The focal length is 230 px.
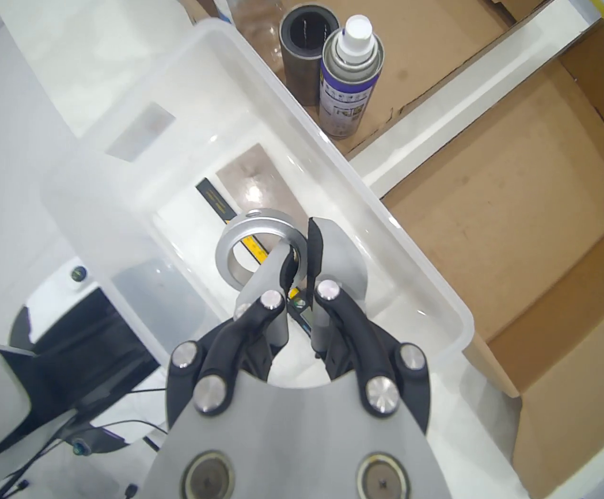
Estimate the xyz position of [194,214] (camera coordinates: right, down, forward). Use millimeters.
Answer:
(-121, -39, 253)

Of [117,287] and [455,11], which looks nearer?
[117,287]

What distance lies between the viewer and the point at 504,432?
0.841 ft

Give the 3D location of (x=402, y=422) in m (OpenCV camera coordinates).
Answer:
(0.024, 0.042, 0.054)

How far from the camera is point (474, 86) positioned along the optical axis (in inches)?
9.14

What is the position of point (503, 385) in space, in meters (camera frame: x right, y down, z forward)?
(0.179, 0.122, 0.193)

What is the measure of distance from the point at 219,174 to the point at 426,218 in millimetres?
231

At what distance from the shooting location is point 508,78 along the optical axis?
230mm

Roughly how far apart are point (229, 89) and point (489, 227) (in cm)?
32.1

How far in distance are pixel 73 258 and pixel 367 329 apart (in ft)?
3.033

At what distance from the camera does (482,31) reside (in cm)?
22.4

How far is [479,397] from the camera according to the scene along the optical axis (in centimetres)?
25.5

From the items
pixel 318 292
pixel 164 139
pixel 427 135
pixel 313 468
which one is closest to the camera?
pixel 313 468

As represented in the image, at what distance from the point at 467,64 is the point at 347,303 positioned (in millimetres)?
315

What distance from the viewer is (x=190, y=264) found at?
0.844 ft

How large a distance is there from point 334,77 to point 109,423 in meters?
1.036

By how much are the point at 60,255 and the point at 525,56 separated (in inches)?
45.25

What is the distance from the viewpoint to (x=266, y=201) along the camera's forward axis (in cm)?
24.7

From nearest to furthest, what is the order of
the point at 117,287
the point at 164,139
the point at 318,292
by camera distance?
the point at 318,292 < the point at 117,287 < the point at 164,139

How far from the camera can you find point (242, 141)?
0.244 metres

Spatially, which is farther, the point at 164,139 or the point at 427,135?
the point at 427,135

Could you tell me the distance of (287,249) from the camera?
0.120 m

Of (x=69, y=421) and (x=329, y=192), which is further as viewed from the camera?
(x=69, y=421)
